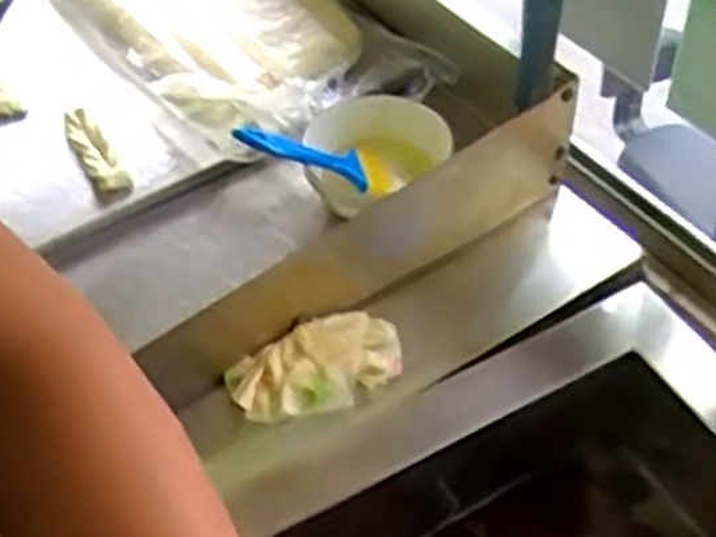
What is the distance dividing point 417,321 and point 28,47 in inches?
21.86

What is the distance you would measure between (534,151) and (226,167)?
0.31 m

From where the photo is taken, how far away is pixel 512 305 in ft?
3.32

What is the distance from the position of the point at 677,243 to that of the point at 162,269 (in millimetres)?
530

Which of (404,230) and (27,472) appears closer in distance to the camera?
(27,472)

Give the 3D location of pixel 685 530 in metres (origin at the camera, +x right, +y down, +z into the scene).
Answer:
(0.284, 0.227, 0.875)

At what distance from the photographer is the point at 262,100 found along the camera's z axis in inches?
40.93

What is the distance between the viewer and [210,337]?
0.87 m

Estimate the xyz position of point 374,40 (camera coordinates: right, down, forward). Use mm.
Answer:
(20, -271, 1209)

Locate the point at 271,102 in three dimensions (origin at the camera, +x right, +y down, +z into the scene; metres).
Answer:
(-0.087, -0.168, 1.032)

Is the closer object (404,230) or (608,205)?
(404,230)

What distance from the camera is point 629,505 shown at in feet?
2.91

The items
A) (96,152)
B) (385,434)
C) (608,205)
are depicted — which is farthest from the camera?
(608,205)

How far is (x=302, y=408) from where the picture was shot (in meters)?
0.84

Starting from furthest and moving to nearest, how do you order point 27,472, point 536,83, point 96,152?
point 96,152, point 536,83, point 27,472

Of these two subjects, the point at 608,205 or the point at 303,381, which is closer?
the point at 303,381

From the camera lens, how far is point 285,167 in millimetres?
1026

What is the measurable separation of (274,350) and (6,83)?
1.560 ft

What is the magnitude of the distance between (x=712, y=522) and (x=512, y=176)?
0.37 m

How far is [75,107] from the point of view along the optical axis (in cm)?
106.7

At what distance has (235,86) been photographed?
3.532 ft

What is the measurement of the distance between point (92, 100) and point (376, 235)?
1.154ft

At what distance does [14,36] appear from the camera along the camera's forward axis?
117.5 centimetres
